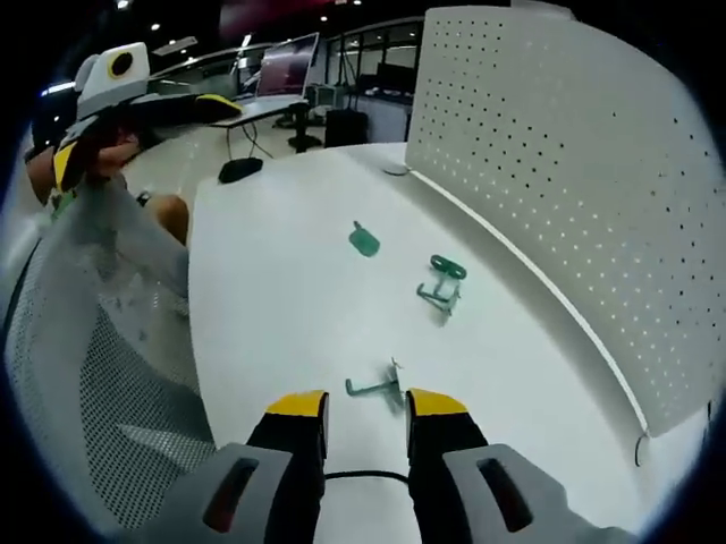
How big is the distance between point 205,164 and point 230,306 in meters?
3.344

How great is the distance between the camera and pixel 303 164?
45.6 cm

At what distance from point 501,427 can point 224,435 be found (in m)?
0.226

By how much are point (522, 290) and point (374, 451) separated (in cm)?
25.1

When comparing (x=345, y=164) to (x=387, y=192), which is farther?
(x=345, y=164)

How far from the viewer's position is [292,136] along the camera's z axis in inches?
119.53

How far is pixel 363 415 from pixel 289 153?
2.982m

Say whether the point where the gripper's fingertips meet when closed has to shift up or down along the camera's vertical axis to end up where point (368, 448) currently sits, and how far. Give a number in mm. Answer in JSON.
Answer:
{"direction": "down", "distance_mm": 66}

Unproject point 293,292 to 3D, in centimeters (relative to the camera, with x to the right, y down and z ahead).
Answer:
(-7.4, 1.3, 23.2)

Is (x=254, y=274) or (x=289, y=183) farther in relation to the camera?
(x=289, y=183)

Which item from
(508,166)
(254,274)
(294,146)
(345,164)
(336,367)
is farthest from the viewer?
(294,146)

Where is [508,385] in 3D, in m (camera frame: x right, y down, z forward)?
(0.131, 0.098, 0.178)

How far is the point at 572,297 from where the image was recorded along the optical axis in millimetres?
236

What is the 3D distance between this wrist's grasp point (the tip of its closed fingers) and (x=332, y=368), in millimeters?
71

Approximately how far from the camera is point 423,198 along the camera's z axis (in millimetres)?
385

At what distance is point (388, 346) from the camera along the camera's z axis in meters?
0.202

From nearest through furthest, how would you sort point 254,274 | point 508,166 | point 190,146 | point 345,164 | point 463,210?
point 254,274
point 508,166
point 463,210
point 345,164
point 190,146

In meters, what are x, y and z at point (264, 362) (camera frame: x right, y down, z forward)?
(-0.086, 0.069, 0.181)

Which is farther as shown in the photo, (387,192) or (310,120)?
(310,120)

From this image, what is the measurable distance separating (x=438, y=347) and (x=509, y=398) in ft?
0.284

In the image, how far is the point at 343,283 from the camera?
24.6 cm

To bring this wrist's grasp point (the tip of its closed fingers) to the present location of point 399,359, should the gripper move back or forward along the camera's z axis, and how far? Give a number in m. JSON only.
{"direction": "forward", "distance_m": 0.067}

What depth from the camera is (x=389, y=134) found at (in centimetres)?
206.7

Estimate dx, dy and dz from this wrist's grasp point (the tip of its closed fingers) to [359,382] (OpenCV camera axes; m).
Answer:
(-0.017, 0.026, 0.050)

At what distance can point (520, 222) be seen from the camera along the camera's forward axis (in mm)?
285

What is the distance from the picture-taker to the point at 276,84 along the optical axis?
572mm

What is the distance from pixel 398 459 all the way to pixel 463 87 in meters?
0.468
